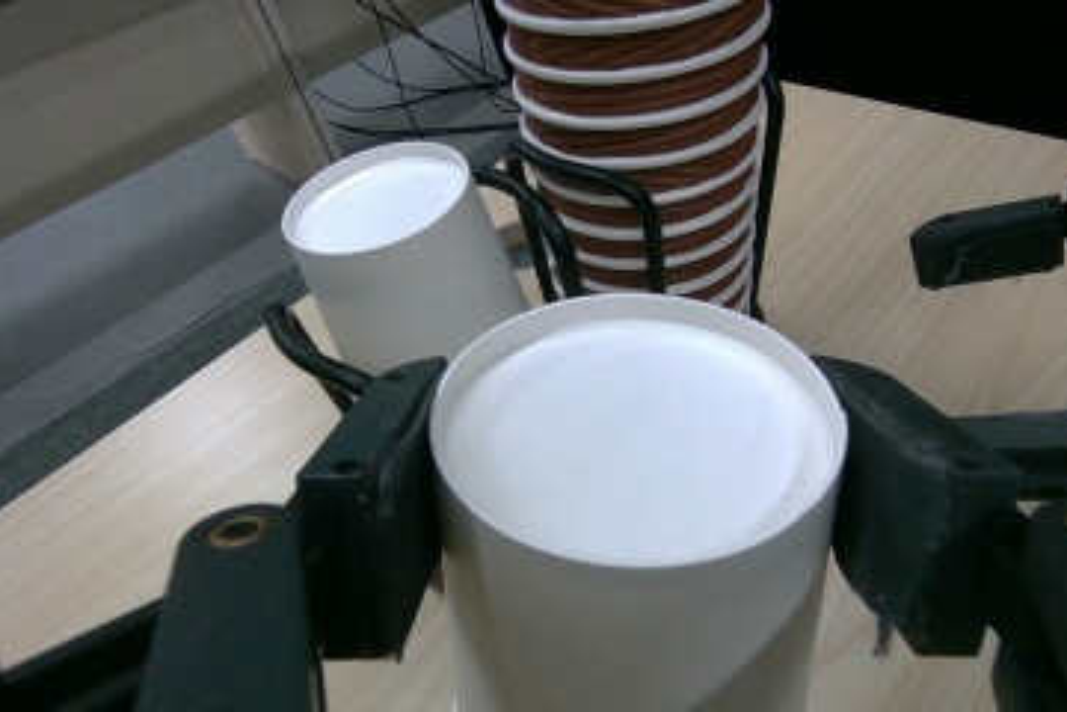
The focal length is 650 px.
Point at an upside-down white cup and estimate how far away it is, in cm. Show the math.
Pixel: (638, 490)
Edge pixels: (443, 502), (834, 502)
Size in the image = 834 - 443 = 391 px
Physical size ≈ 4.9 cm
Depth = focal length · physical size / size in the image = 650 · 4.9 / 391 = 8.1 cm
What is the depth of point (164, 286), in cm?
157.5
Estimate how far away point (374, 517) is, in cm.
7.0
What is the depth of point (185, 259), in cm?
164.1
